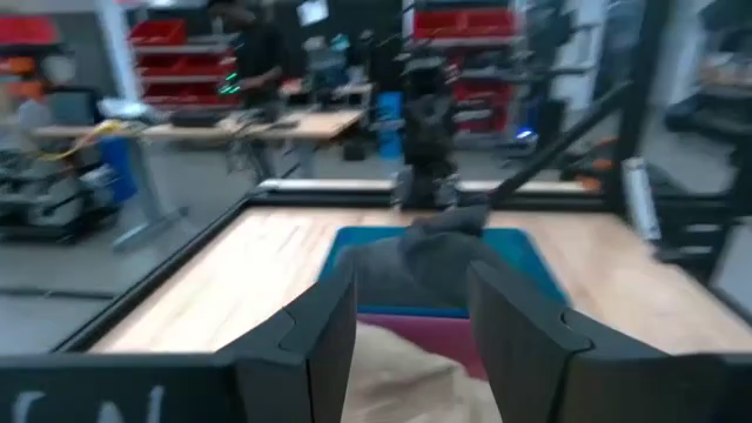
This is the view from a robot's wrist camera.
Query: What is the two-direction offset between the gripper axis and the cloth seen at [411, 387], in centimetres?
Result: right by 1.5cm, down by 17.2cm
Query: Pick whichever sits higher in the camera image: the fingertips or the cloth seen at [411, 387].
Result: the fingertips
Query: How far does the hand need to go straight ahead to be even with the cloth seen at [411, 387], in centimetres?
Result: 13.6cm
